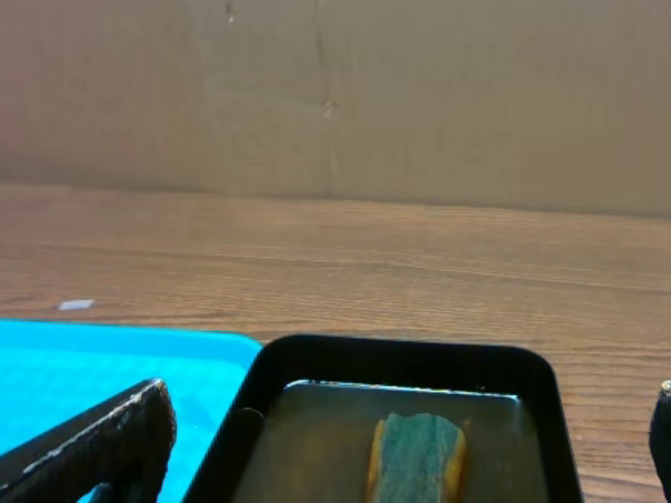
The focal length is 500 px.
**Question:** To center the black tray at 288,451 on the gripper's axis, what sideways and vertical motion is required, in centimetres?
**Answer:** left 7.3cm, then down 17.4cm

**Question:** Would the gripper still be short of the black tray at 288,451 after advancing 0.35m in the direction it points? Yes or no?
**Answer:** no

